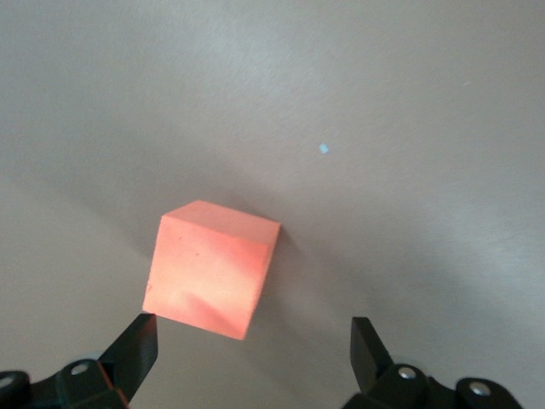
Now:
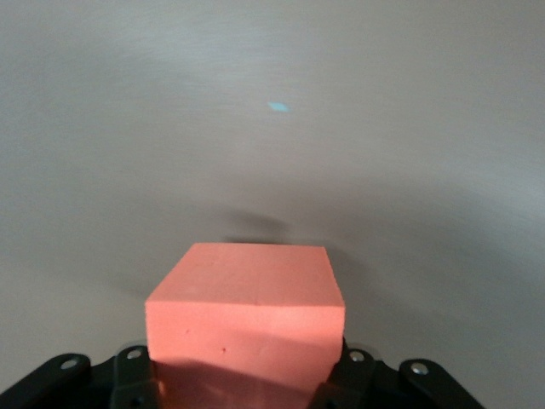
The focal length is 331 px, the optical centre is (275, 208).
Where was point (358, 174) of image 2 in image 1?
[373, 216]
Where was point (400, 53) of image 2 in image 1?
[428, 133]
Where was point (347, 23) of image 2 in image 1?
[394, 100]
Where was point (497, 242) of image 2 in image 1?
[464, 294]
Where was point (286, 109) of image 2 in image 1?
[330, 152]
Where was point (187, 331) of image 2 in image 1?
moved
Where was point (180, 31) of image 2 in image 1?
[264, 69]
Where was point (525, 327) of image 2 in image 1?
[468, 364]
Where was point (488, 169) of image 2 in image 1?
[471, 237]
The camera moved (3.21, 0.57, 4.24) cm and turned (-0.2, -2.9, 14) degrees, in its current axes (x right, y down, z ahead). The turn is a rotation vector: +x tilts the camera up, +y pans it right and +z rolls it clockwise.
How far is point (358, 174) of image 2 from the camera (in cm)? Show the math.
In image 1: (373, 216)
Lens distortion: small
Corrected for the turn = (373, 216) rotated by (0.2, 2.9, -14) degrees = (390, 189)
Shift in x = 390 − 358 = 32 px
Pixels from centre = 390 − 275 = 115 px
Depth = (focal length × move right − pixels from centre × move ahead) ÷ shift = (331 × 3.21 − 115 × 4.24) ÷ 32 = (1062.51 − 487.6) ÷ 32 = 574.91 ÷ 32 = 18.0 cm
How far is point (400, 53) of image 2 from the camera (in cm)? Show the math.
In image 1: (428, 133)
Lens distortion: small
Corrected for the turn = (428, 133) rotated by (0.2, 2.9, -14) degrees = (425, 92)
Shift in y = 92 − 53 = 39 px
Pixels from centre = 92 − 208 = -116 px
Depth = (focal length × move down − pixels from centre × move ahead) ÷ shift = (331 × 0.57 − (-116) × 4.24) ÷ 39 = (188.67 − (-491.84)) ÷ 39 = 680.51 ÷ 39 = 17.4 cm
